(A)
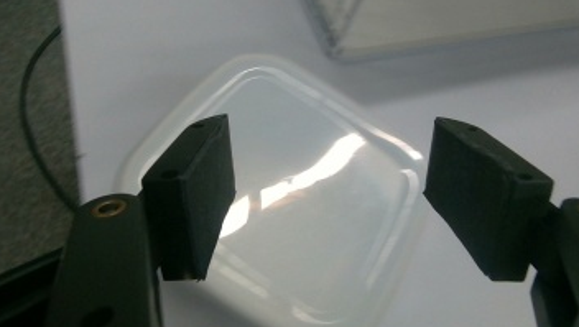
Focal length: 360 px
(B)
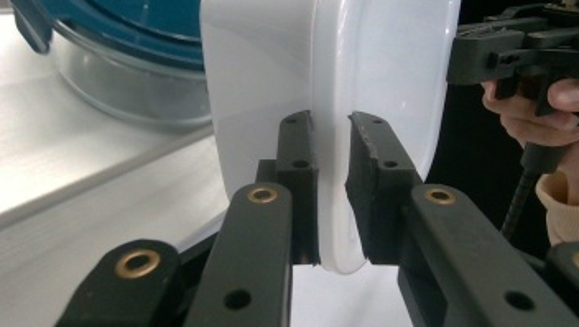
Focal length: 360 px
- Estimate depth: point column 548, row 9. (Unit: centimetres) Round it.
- approx. 21 cm
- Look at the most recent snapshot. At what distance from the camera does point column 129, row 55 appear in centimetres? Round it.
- approx. 18 cm
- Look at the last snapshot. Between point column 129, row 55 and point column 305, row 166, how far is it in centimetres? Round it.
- approx. 13 cm
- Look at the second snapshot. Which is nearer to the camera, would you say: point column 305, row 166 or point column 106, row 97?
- point column 305, row 166
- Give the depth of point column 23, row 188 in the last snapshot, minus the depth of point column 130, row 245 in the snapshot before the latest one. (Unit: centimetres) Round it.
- 12 cm
